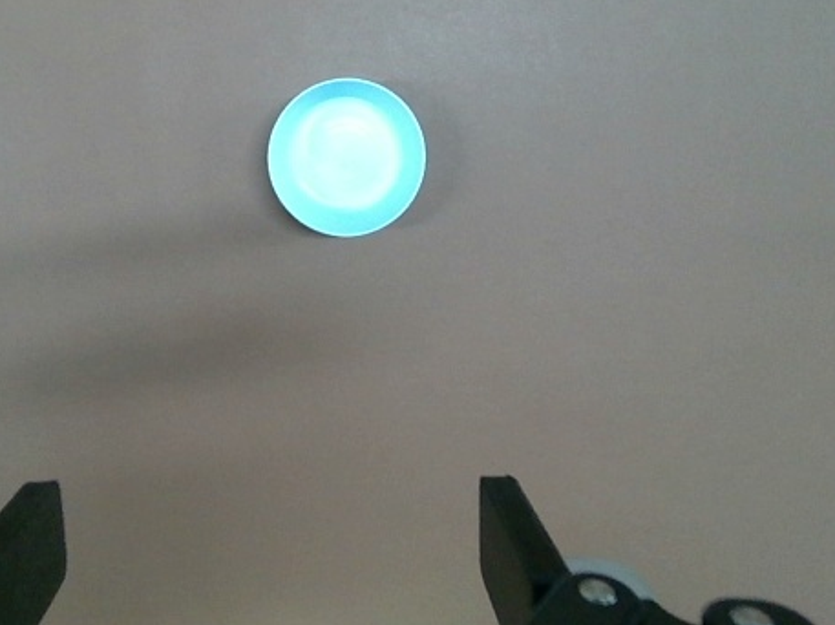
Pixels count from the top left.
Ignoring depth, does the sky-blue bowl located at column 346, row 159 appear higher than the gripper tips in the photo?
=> yes
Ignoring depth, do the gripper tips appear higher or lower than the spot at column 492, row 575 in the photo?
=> higher
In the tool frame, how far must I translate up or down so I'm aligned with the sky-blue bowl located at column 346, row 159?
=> 0.071 meters up
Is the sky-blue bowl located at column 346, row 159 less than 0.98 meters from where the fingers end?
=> yes
